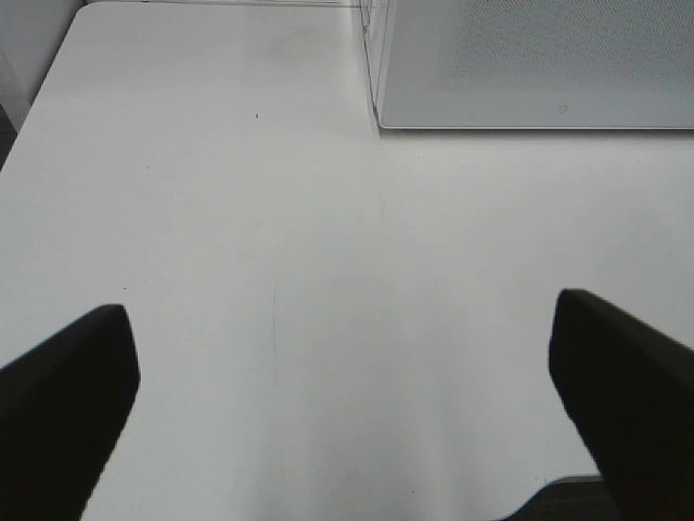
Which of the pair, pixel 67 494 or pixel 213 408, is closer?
pixel 67 494

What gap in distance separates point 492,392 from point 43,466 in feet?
1.11

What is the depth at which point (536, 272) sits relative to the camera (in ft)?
1.47

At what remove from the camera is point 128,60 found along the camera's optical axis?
60.1 cm

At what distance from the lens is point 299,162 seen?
0.52 metres

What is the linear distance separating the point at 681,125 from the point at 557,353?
0.53 metres

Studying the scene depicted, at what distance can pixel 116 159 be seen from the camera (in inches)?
19.92

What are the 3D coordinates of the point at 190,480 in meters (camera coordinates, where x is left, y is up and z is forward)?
(0.096, -0.152, 0.337)

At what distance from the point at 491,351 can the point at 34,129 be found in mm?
469

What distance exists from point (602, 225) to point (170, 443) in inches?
15.59

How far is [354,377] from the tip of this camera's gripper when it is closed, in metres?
0.27

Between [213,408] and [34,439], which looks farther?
[213,408]

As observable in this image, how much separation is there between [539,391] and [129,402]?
1.087ft

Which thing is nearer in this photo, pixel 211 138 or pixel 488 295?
pixel 488 295

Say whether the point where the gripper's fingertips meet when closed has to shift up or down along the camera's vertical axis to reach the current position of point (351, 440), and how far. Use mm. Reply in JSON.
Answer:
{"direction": "down", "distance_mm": 103}

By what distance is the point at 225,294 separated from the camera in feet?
1.38

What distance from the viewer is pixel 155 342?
393 millimetres

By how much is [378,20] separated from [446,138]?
0.442ft

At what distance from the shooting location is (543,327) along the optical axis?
416mm

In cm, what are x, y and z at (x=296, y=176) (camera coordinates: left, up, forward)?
(4.6, 5.7, 50.4)

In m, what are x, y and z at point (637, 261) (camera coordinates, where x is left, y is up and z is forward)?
(-0.249, -0.021, 0.460)

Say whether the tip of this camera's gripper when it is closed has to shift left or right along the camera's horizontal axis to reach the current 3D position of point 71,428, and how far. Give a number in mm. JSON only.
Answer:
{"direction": "left", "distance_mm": 49}

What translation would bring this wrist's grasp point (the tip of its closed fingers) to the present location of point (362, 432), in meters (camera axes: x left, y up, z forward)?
(-0.012, -0.099, 0.238)

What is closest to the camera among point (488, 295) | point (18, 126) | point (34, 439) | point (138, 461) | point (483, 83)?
point (34, 439)

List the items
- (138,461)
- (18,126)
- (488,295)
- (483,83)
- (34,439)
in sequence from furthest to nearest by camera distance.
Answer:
(18,126)
(483,83)
(488,295)
(138,461)
(34,439)

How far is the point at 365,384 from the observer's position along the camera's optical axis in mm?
380

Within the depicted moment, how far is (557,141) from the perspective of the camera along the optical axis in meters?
0.55
